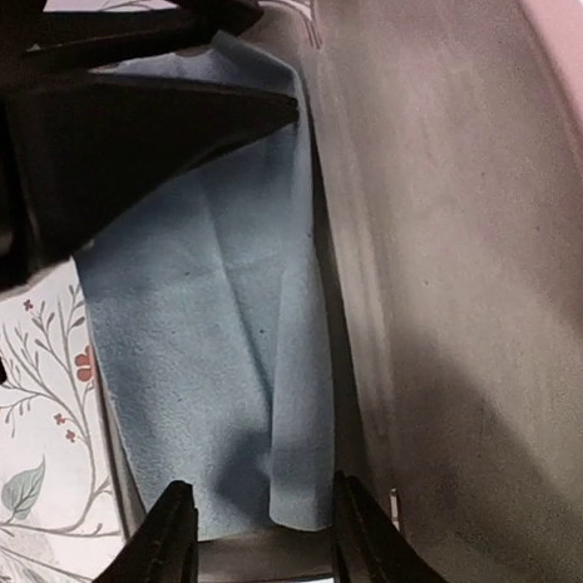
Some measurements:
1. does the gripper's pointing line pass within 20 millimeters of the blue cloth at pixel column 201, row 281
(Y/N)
N
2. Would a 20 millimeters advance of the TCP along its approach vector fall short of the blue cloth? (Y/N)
Y
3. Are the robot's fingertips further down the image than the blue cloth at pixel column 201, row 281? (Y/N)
Y
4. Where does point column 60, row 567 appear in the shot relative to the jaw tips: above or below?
below
